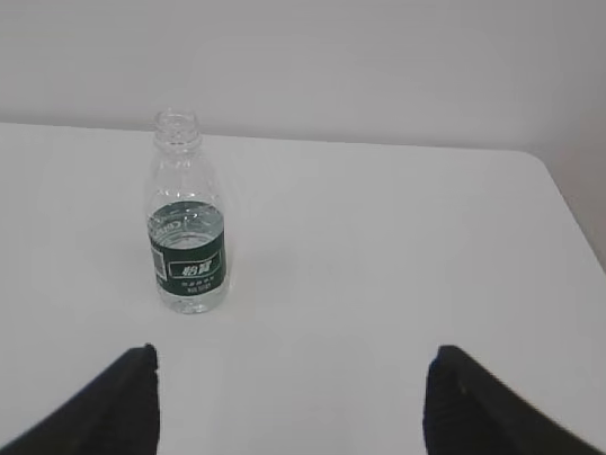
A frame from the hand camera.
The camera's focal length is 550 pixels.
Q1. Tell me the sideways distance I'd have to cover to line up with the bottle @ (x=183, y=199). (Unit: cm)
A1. left by 7.3 cm

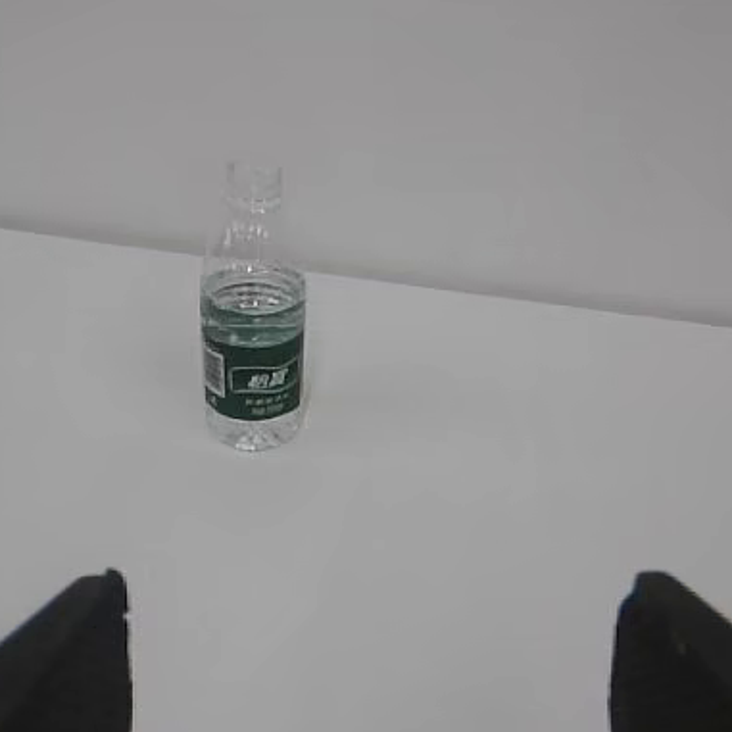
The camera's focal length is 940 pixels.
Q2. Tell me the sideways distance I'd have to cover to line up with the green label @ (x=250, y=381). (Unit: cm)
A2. left by 6.0 cm

